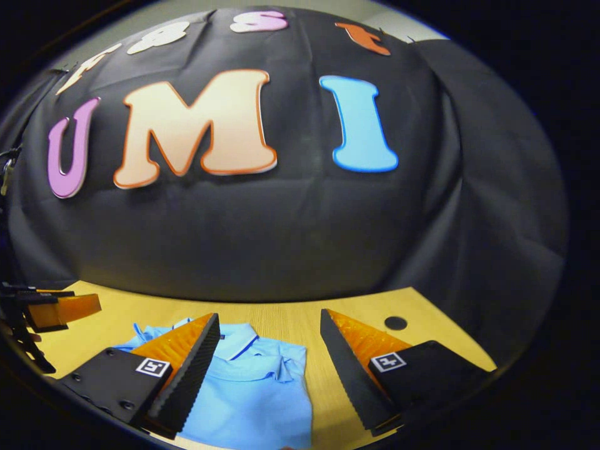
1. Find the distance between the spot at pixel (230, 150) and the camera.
341 millimetres.
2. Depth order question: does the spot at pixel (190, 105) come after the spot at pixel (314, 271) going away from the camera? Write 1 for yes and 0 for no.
0
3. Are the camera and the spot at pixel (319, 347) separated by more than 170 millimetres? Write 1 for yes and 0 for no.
1
